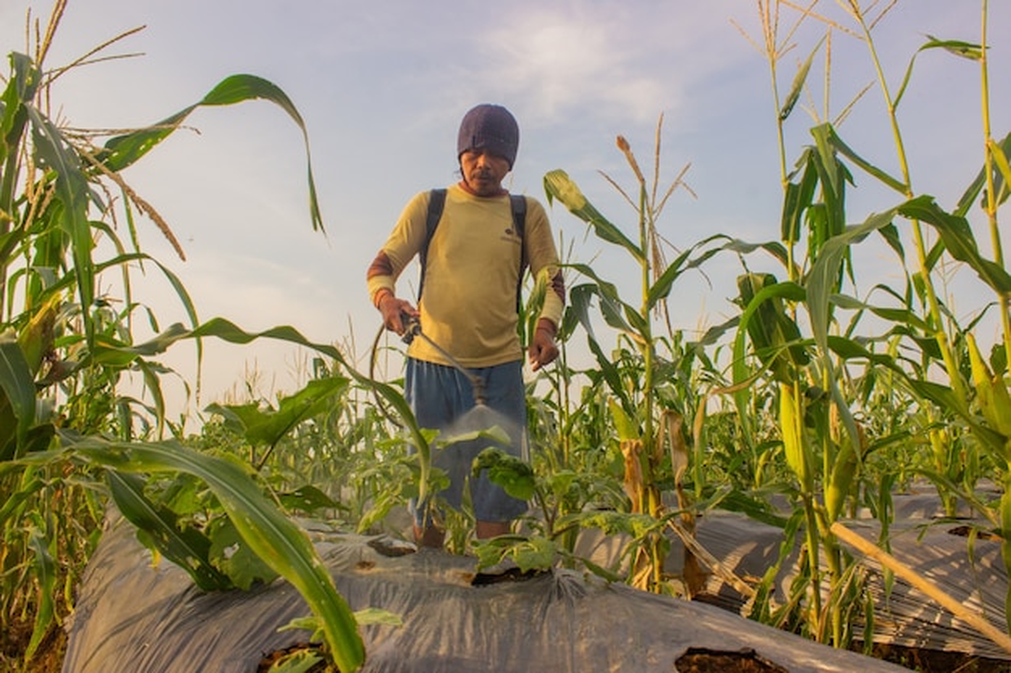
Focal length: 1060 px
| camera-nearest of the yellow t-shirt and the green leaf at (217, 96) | green leaf |
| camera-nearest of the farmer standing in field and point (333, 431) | farmer standing in field |
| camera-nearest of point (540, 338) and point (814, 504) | point (814, 504) |
